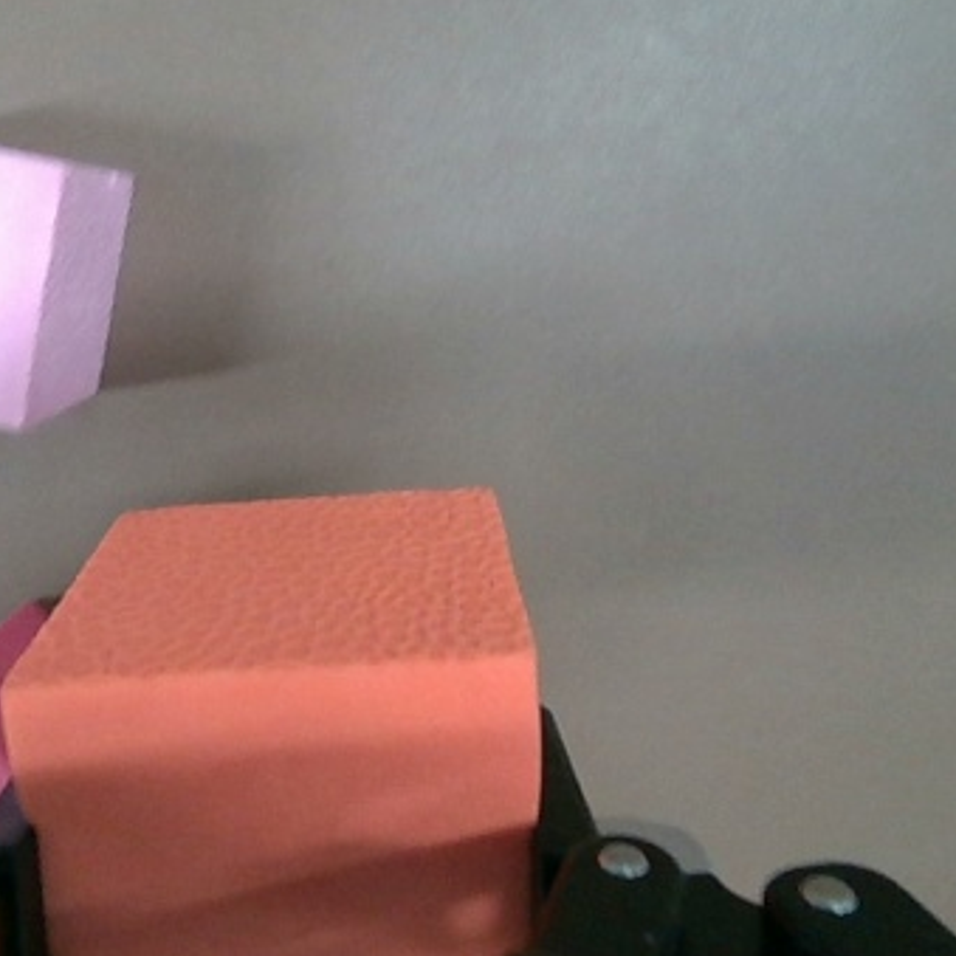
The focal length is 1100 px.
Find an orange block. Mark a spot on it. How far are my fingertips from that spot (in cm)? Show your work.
Where the fingertips would meet: pixel (304, 751), depth ≈ 16.4 cm
Orange block: pixel (272, 709), depth ≈ 11.9 cm
Ahead = object depth − fingertip depth = 11.9 − 16.4 = -4.5 cm
Right of the fingertips ≈ -0.1 cm
Down from the fingertips ≈ -2.1 cm
Straight-line distance = √(ahead² + right² + down²) = √((-4.5)² + (-0.1)² + (-2.1)²) = 5.0 cm
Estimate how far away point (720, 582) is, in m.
0.29
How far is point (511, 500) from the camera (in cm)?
29.5
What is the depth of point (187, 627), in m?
0.13
